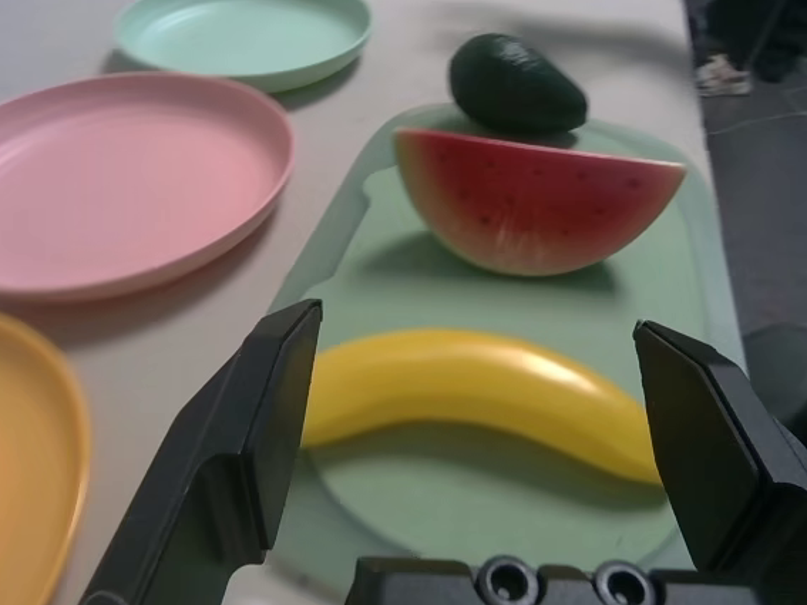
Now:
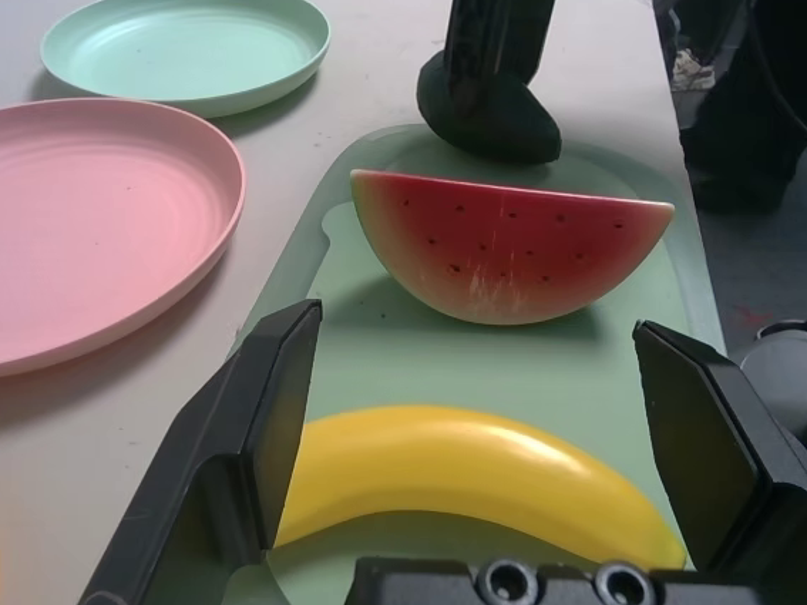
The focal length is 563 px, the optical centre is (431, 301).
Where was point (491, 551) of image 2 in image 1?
[508, 461]
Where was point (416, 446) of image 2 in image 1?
[445, 361]
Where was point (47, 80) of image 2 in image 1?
[117, 58]
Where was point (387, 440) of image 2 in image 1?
[420, 355]
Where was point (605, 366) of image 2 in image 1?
[620, 317]
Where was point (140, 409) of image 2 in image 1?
[201, 335]
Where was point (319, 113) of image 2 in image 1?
[362, 91]
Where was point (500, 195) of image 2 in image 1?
[527, 153]
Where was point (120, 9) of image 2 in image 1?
out of view
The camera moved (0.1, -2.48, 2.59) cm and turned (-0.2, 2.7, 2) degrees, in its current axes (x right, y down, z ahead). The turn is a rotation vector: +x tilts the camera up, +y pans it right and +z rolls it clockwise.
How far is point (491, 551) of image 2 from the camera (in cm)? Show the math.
Same point in image 1: (508, 461)
Lens distortion: small
Without the rotation = (508, 461) rotated by (0.2, -2.7, -2) degrees = (487, 456)
Parallax in y = 456 − 551 = -95 px
Pixels from centre = 456 − 301 = 155 px
Depth = (focal length × move down − pixels from centre × move ahead) ÷ parallax = (563 × (-2.48) − 155 × 2.59) ÷ (-95) = (-1396.24 − 401.45) ÷ (-95) = -1797.69 ÷ (-95) = 18.9 cm
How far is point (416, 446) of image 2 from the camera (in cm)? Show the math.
Same point in image 1: (445, 361)
Lens distortion: small
Without the rotation = (445, 361) rotated by (0.2, -2.7, -2) degrees = (421, 359)
Parallax in y = 359 − 446 = -87 px
Pixels from centre = 359 − 301 = 58 px
Depth = (focal length × move down − pixels from centre × move ahead) ÷ parallax = (563 × (-2.48) − 58 × 2.59) ÷ (-87) = (-1396.24 − 150.22) ÷ (-87) = -1546.46 ÷ (-87) = 17.8 cm
